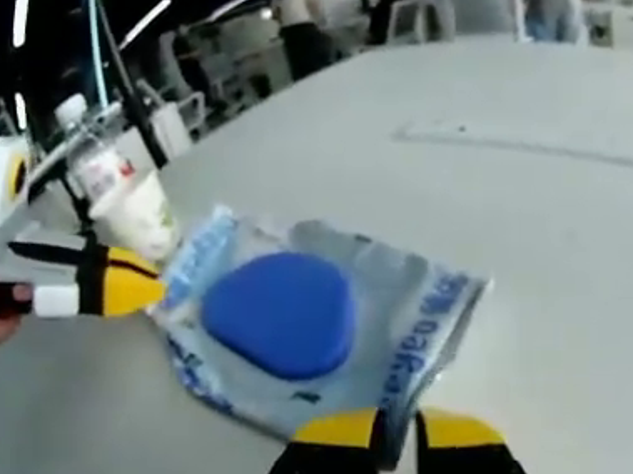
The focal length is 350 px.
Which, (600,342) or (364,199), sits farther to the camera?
(364,199)

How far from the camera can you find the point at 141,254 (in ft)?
0.857

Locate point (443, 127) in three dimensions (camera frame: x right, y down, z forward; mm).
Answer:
(126, -115, 336)

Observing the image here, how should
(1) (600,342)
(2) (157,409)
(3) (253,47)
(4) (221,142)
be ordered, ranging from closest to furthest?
(1) (600,342)
(2) (157,409)
(4) (221,142)
(3) (253,47)

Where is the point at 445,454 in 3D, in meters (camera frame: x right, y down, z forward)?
(0.030, 0.056, 0.074)

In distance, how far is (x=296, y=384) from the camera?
15.7cm

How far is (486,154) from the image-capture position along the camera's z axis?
10.56 inches

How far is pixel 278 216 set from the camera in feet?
0.980

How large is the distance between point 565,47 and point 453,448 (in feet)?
2.599

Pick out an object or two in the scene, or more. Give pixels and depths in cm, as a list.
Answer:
- packet (394, 321): 15.5 cm

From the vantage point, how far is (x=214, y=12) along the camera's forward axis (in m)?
4.646

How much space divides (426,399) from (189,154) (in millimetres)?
590

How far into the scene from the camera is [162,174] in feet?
1.874

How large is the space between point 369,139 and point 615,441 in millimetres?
342

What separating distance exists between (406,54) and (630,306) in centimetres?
77.3

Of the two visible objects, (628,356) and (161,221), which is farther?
(161,221)

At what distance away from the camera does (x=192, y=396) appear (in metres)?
0.178

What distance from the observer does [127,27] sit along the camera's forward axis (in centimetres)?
437.5
